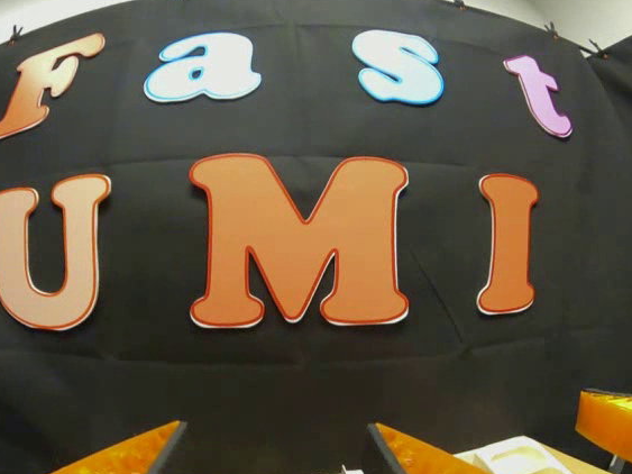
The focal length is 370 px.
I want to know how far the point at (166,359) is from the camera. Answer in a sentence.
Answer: The estimated depth of the point at (166,359) from the camera is 0.573 meters.
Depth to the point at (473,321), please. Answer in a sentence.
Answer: The point at (473,321) lies at roughly 0.642 meters from the camera.
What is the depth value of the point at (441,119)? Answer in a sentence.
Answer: From the viewpoint of this photo, the point at (441,119) is 0.692 meters away.
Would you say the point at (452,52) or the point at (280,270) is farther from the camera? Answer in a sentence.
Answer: Between the point at (452,52) and the point at (280,270), the more distant from the lens is the point at (452,52).
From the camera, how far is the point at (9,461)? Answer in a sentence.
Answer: From the lens, the point at (9,461) is about 0.477 meters away.
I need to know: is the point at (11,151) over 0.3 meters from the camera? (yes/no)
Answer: yes
